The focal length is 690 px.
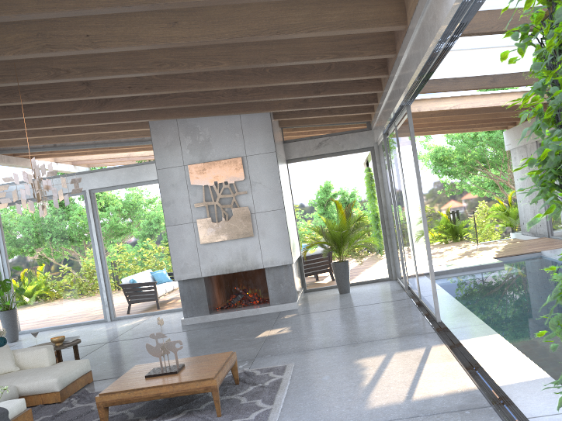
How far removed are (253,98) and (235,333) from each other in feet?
11.2

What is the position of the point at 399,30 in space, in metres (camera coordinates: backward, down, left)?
(-6.82, -1.77, -1.17)

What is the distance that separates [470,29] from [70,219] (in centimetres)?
919

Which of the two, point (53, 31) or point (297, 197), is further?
point (297, 197)

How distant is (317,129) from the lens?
13.7m

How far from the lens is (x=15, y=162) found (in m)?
14.2

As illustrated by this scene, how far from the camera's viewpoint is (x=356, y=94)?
986cm

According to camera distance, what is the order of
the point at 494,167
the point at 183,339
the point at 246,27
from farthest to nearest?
the point at 494,167
the point at 183,339
the point at 246,27

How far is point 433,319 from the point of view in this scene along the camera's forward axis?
8.65 m

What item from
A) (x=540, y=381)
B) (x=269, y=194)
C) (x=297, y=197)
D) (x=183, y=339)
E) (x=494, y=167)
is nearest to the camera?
(x=540, y=381)

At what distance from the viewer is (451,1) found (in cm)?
421

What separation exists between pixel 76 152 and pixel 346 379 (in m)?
9.45

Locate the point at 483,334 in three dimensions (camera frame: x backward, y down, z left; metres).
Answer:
(-7.37, 1.36, -2.22)

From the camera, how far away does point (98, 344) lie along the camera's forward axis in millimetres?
11123

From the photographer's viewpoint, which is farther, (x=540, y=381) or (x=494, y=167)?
(x=494, y=167)

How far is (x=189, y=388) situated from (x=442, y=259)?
1097cm

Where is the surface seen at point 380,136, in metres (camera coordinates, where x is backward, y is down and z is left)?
(-12.16, -1.32, -1.77)

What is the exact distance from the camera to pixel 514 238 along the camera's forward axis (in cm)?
2044

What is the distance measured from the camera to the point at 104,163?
1409 centimetres

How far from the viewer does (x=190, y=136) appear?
1175cm

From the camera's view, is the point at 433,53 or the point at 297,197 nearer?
the point at 433,53

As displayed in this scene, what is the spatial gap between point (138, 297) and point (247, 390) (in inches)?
311

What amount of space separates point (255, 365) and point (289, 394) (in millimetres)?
1497
